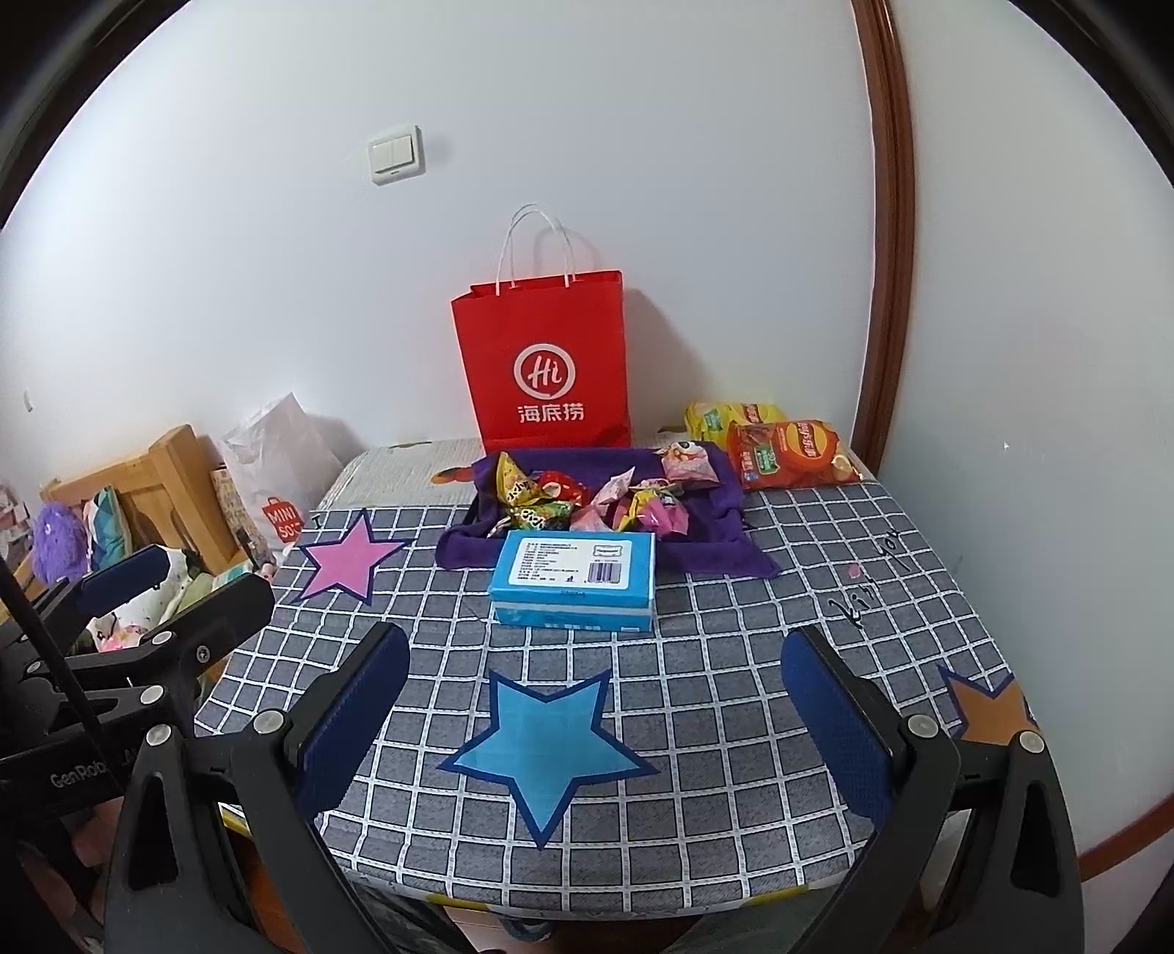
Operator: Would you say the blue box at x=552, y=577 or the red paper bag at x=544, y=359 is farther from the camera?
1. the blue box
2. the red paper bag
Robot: 2
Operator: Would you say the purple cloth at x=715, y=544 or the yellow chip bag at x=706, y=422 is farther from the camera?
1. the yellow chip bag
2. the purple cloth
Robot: 1
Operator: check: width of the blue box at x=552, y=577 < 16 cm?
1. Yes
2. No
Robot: 1
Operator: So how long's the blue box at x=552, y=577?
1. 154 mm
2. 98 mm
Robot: 1
